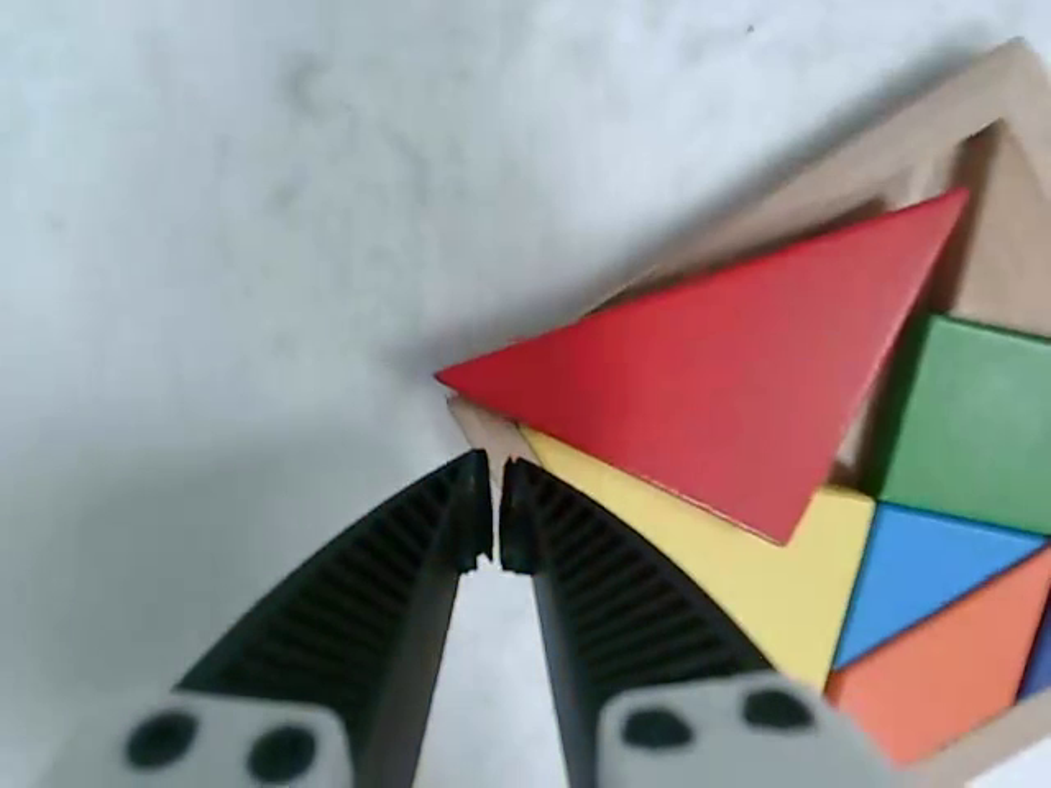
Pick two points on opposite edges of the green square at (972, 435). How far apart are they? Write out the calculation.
Real size ≈ 3.8 cm
Opposite edges: (956, 515), (995, 329)
Apparent size = sqrt((995 - 956)^2 + (515 - 329)^2) = 190 px
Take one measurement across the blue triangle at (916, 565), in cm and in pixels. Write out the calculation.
Real size ≈ 2.6 cm
Opposite edges: (880, 505), (943, 609)
Apparent size = sqrt((943 - 880)^2 + (609 - 505)^2) = 122 px
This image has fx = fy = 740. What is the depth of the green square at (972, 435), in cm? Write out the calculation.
Depth = focal length * real size / apparent size = 740 * 3.8 / 190 = 14.8 cm
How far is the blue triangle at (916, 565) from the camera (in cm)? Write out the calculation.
Depth = focal length * real size / apparent size = 740 * 2.6 / 122 = 15.8 cm
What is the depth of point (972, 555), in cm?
15.2
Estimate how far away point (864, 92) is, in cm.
13.6
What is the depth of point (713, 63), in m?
0.135
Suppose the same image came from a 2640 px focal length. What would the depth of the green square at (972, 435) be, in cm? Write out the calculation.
Depth = focal length * real size / apparent size = 2640 * 3.8 / 190 = 52.8 cm
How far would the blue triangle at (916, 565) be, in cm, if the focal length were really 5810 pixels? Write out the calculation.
Depth = focal length * real size / apparent size = 5810 * 2.6 / 122 = 123.8 cm
